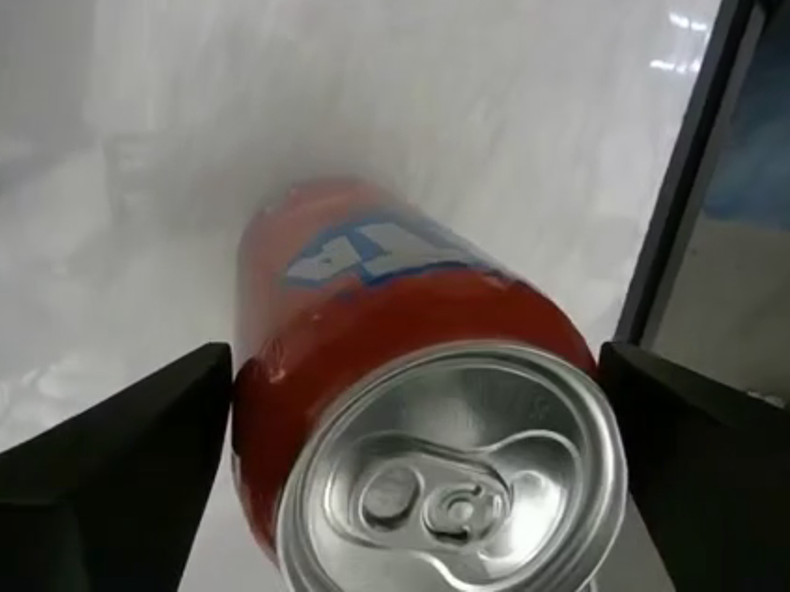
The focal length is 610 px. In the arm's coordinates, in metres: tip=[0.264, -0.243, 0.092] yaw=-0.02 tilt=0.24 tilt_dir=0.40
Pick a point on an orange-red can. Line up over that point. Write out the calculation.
Orange-red can: at (385, 296)
Spot straight below the gripper: (408, 368)
Error right in the image: about -0.009 m
Error up in the image: about 0.019 m
Image right, in the arm's axes = (cos(yaw), sin(yaw)) = (cos(-0.02), sin(-0.02)) = (1.000, -0.020)
Image up, in the arm's axes = (-sin(yaw), cos(yaw)) = (0.020, 1.000)
Move = error right * image right + error up * image up = -0.009 * (1.000, -0.020) + 0.019 * (0.020, 1.000) = (-0.009, 0.019) m
Target = tip + move = (0.264, -0.243) + (-0.009, 0.019) = (0.255, -0.224) m
Length of the move = sqrt((-0.009)^2 + 0.019^2) = 0.021 m
Lined up to begin with (within 0.02 m)? 0.021 >= 0.02, so no
